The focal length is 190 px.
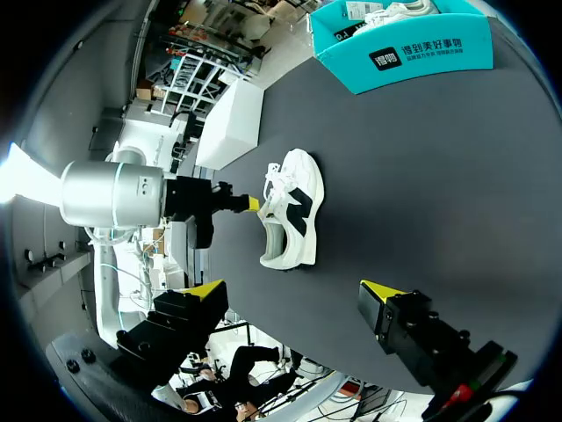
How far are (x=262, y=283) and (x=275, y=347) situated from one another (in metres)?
1.480

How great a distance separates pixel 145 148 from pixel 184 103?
1.553 metres

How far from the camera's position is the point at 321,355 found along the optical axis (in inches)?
14.79

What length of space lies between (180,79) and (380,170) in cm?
415.8

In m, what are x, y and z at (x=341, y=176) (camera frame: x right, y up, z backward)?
(0.106, 0.089, -0.394)

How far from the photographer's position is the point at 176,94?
3351mm

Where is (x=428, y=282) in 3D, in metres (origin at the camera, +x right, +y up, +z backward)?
(0.234, -0.115, -0.243)

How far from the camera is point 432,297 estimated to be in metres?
0.231

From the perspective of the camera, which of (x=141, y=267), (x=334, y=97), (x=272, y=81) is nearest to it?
(x=334, y=97)

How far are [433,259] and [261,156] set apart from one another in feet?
1.969

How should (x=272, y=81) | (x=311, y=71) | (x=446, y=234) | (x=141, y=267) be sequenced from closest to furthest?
(x=446, y=234), (x=311, y=71), (x=141, y=267), (x=272, y=81)

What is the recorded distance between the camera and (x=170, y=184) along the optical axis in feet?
0.771

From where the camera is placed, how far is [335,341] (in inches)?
14.03

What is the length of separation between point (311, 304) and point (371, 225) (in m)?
0.244

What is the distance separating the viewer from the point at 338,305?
1.207 ft

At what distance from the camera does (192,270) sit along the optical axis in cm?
125.2

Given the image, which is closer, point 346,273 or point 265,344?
point 346,273

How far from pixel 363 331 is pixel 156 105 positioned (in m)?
5.681

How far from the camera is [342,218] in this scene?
1.267 ft

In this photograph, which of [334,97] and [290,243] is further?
[334,97]

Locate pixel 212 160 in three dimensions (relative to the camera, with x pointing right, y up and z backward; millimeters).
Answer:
(-375, 259, -766)

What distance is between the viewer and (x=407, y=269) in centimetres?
27.6

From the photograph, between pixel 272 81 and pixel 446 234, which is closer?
pixel 446 234
